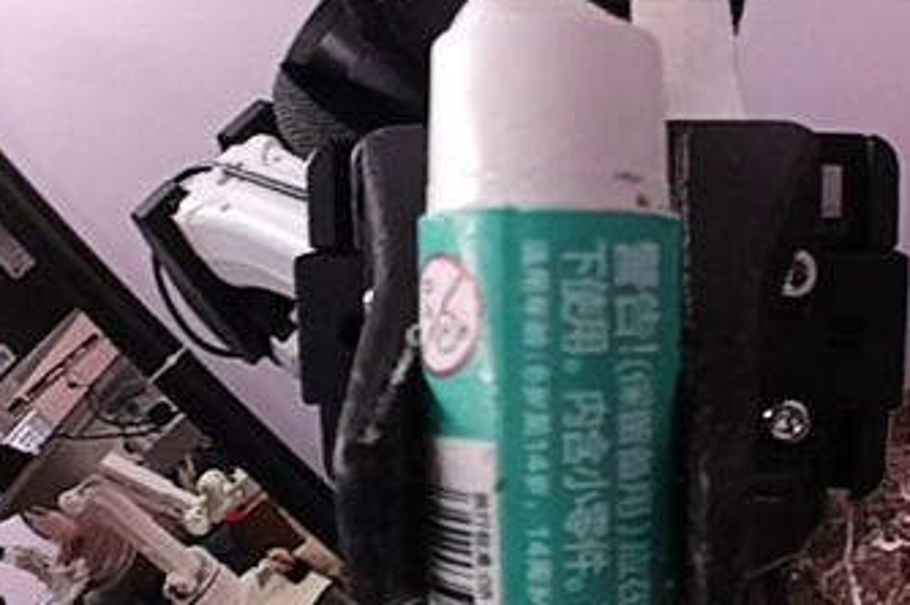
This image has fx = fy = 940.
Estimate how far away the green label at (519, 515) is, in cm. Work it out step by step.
Real size ≈ 2.0 cm
Opposite edges: (431, 515), (668, 515)
Size in pixels = 668 − 431 = 237 px
Distance = focal length × real size / size in pixels = 940 × 2.0 / 237 = 7.9 cm
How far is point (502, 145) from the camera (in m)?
0.075
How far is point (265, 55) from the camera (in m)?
0.613
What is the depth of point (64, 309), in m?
0.794
